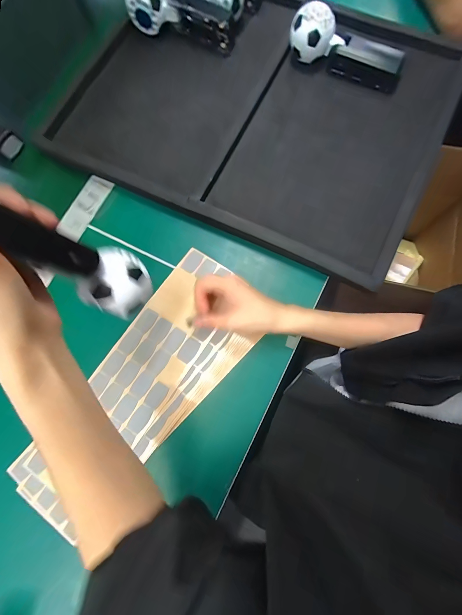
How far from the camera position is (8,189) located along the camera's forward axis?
0.610 feet

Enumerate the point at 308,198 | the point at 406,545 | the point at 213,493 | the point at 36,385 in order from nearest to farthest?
1. the point at 406,545
2. the point at 36,385
3. the point at 213,493
4. the point at 308,198

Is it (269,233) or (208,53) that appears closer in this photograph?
(269,233)

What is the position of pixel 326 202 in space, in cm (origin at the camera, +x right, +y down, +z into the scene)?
(13.7, -15.0, 37.4)

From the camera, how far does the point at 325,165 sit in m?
0.377

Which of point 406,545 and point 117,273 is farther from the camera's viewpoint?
point 117,273

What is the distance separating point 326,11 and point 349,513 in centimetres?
56.9

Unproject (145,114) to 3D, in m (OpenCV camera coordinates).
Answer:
(-0.131, -0.303, 0.432)

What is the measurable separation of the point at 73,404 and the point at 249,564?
15.4 centimetres

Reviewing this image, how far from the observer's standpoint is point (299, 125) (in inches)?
15.58

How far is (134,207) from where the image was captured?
1.362ft

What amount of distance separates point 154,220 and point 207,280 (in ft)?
0.522

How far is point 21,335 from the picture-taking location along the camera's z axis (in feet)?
0.581

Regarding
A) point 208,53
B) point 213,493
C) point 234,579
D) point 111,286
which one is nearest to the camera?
point 234,579

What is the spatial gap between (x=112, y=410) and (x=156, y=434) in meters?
0.062

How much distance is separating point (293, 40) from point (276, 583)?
59.5 cm

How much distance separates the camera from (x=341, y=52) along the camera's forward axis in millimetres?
385

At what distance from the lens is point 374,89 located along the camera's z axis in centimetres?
38.7

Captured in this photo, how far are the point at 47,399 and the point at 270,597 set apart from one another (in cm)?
17.5

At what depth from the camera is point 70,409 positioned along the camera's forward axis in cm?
20.2

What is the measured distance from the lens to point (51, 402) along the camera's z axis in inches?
7.65

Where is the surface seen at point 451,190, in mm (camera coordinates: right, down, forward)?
(567, -302, 655)
